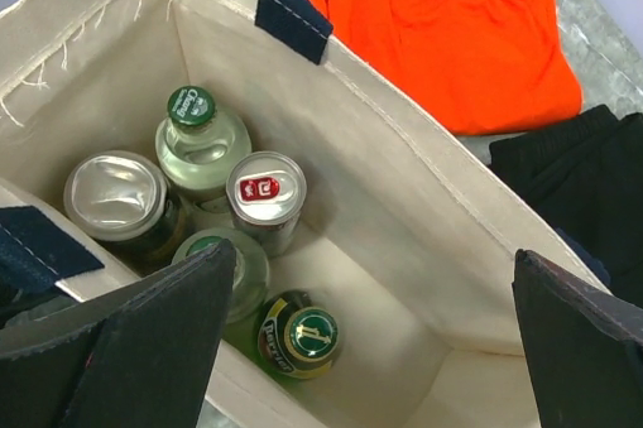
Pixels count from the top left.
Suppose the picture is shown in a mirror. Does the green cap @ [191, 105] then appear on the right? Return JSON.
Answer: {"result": "yes"}
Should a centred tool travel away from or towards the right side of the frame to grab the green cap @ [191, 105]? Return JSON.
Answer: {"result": "away from"}
